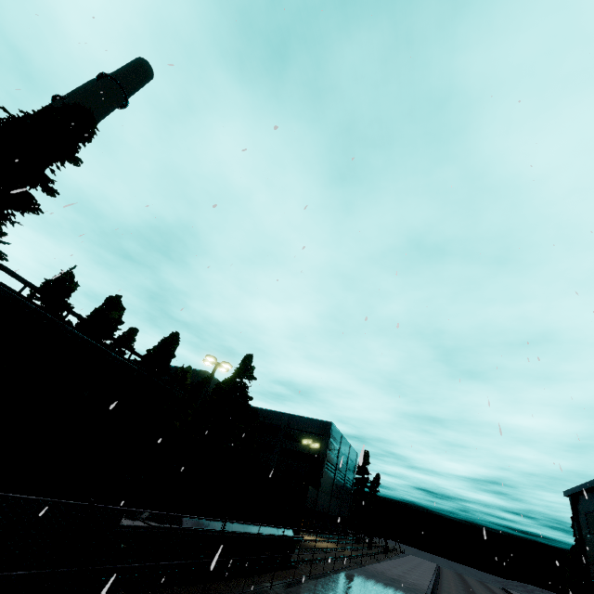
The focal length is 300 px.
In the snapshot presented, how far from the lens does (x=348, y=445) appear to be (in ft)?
200

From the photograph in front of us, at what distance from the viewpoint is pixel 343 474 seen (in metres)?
58.2

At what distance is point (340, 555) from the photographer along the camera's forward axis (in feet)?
92.5

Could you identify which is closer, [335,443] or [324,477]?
[324,477]

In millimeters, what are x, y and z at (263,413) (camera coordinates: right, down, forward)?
(-6341, 21803, 55594)

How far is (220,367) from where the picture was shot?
75.2ft

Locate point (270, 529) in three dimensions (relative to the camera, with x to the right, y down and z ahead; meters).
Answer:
(-1.32, 11.58, 14.79)

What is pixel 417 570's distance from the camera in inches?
1484

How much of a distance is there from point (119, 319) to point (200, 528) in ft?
98.7

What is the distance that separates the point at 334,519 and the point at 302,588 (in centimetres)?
4845

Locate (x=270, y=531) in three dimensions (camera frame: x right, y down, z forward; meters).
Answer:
(-1.31, 11.60, 14.70)

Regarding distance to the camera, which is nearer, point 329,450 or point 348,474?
point 329,450

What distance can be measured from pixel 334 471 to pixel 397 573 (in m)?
23.9

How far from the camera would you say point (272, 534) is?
1476cm

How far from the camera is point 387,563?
34.2 m

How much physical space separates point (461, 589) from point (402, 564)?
674 cm

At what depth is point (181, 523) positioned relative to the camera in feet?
31.7

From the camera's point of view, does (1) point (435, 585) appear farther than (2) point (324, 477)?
No

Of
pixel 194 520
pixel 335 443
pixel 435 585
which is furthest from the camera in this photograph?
pixel 335 443

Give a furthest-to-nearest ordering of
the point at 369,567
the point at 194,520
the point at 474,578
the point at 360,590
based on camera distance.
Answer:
the point at 474,578 > the point at 369,567 > the point at 360,590 > the point at 194,520

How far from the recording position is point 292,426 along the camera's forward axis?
171 ft

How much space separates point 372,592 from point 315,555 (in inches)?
298

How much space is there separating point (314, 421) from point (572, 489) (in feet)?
133
